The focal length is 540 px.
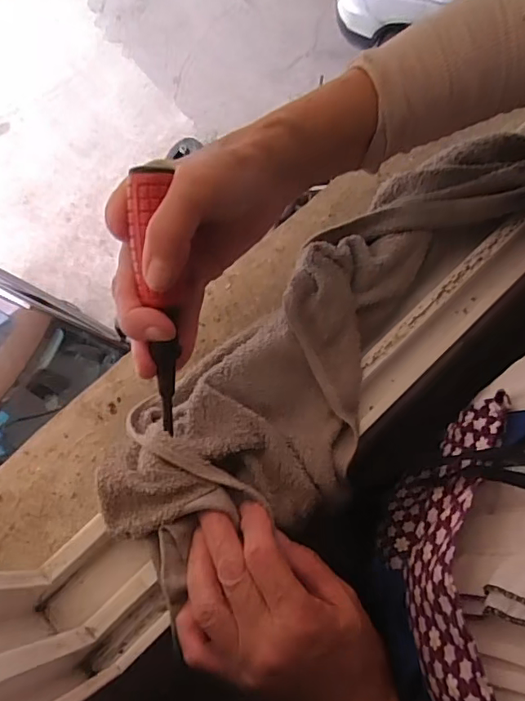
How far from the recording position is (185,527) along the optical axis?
0.305 meters

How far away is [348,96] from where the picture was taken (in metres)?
0.311

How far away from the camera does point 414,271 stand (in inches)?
14.62

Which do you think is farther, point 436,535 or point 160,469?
point 160,469

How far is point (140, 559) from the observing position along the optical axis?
13.31 inches

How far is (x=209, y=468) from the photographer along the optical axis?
31.2 cm

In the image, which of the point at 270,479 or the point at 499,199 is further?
the point at 499,199

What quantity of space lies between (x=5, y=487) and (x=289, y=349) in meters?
0.223

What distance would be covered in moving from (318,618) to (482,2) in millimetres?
348

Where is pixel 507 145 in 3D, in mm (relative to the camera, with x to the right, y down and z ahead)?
(172, -142, 385)

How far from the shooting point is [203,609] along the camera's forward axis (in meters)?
0.273

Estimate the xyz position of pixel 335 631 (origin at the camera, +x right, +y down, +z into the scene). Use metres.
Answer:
(0.039, 0.148, 0.268)

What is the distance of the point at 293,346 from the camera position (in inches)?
13.76

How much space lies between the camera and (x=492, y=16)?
0.307m

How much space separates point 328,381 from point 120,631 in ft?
0.669

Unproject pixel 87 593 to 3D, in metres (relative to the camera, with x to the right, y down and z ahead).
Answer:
(-0.112, 0.155, 0.332)

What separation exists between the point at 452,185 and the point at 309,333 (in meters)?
0.143

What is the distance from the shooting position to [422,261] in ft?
1.225

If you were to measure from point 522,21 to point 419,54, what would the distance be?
55mm

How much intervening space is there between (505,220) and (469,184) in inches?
1.53

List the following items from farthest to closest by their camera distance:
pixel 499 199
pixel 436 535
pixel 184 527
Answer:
pixel 499 199 > pixel 184 527 > pixel 436 535

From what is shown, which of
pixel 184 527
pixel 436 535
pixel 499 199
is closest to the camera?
pixel 436 535
